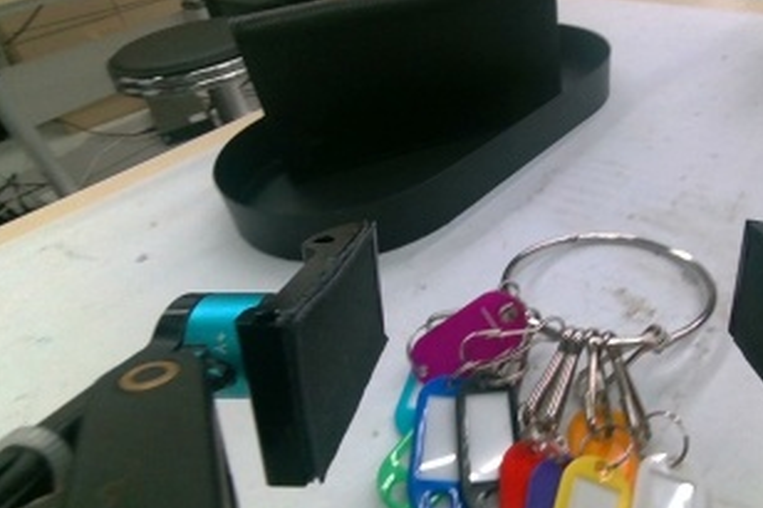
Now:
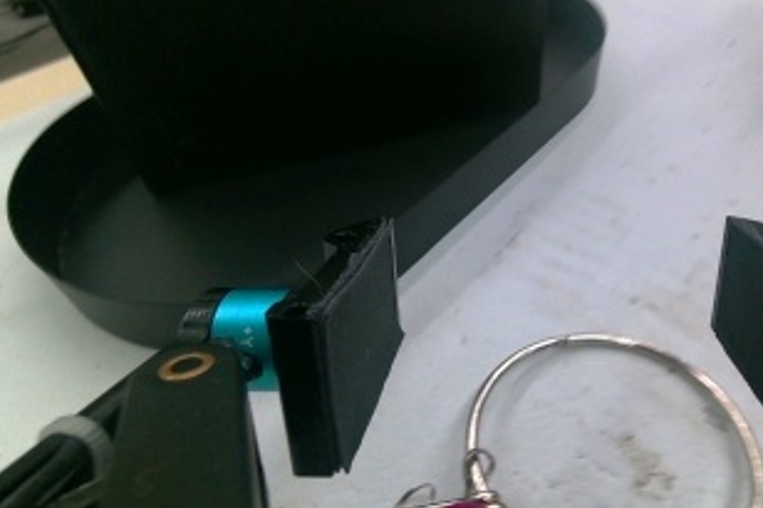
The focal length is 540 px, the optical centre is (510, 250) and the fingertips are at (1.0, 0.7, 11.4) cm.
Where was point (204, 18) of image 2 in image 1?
[329, 57]
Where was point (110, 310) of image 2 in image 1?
[267, 239]
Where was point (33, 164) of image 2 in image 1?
[223, 160]
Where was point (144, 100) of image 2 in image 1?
[292, 113]
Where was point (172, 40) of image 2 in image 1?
[310, 72]
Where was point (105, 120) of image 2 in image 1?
[268, 130]
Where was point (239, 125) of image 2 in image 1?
[349, 131]
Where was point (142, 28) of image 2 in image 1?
[293, 65]
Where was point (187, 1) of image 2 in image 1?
[319, 46]
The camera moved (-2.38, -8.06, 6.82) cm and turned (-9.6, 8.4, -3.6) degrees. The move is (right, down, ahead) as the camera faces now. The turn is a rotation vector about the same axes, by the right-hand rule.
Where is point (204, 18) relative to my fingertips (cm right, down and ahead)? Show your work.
Match in image 1: (329, 57)
Lens distortion: small
With the camera's turn undone = (329, 57) rotated by (9.6, -8.4, 3.6) degrees = (233, -86)
Disparity in y = -86 - 18 = -104 px
Pixels from centre = -86 - 250 = -336 px
Depth = (focal length * move down - pixels from centre * move ahead) / disparity = (540 * (-8.06) - (-336) * 6.82) / (-104) = (-4352.4 - (-2291.52)) / (-104) = -2060.88 / (-104) = 19.8 cm
Right of the camera ≈ -11.4 cm
Down from the camera ≈ -8.6 cm
From the fingertips = (right, down, depth) - fingertips = (-11.4, -8.6, 19.8) - (1.0, 0.7, 11.4) = (-12.4, -9.3, 8.4) cm
If I closed now, would that point be between the fingertips? no
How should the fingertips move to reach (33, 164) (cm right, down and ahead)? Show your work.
Match in image 1: (223, 160)
Lens distortion: small
With the camera's turn undone = (223, 160) rotated by (9.6, -8.4, 3.6) degrees = (104, 25)
Disparity in y = 25 - 164 = -139 px
Pixels from centre = 25 - 250 = -225 px
Depth = (focal length * move down - pixels from centre * move ahead) / disparity = (540 * (-8.06) - (-225) * 6.82) / (-139) = (-4352.4 - (-1534.5)) / (-139) = -2817.9 / (-139) = 20.3 cm
Right of the camera ≈ -18.2 cm
Down from the camera ≈ -3.3 cm
From the fingertips = (right, down, depth) - fingertips = (-18.2, -3.3, 20.3) - (1.0, 0.7, 11.4) = (-19.2, -4.0, 8.9) cm
If I closed now, would that point be between the fingertips? no
